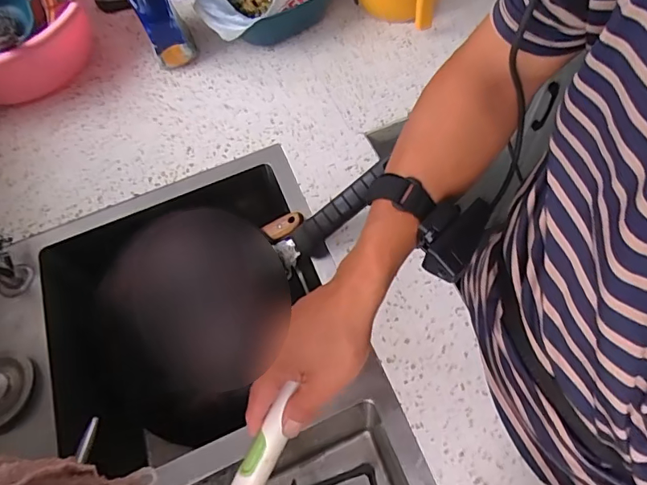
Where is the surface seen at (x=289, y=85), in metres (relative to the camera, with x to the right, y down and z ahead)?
(-0.052, -0.247, 0.724)

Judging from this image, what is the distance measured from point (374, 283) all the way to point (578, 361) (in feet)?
0.491

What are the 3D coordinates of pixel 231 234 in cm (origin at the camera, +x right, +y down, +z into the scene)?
(-11.5, -1.2, 59.9)

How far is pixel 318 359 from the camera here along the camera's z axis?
0.379 m

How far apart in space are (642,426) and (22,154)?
800 mm

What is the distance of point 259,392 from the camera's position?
41.5 centimetres

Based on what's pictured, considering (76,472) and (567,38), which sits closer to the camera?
(76,472)

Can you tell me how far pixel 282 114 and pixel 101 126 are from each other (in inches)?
10.87

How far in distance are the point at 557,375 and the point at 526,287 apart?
0.063 metres

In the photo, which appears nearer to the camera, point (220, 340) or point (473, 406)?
point (473, 406)

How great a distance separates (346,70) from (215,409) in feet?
1.736

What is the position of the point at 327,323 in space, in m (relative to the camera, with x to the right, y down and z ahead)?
(0.004, 0.063, 0.382)

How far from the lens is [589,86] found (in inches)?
10.18

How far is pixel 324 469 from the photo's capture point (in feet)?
2.257

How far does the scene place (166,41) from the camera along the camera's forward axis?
697 millimetres

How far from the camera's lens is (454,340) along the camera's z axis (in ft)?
1.797

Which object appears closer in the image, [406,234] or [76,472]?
[76,472]

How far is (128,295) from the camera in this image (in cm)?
61.1

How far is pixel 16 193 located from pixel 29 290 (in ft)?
0.480

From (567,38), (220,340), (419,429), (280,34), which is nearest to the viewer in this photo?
(567,38)

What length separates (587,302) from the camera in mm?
308

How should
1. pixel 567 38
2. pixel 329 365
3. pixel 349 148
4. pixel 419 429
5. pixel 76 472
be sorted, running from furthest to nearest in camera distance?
pixel 349 148, pixel 419 429, pixel 329 365, pixel 567 38, pixel 76 472

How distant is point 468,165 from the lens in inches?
15.38
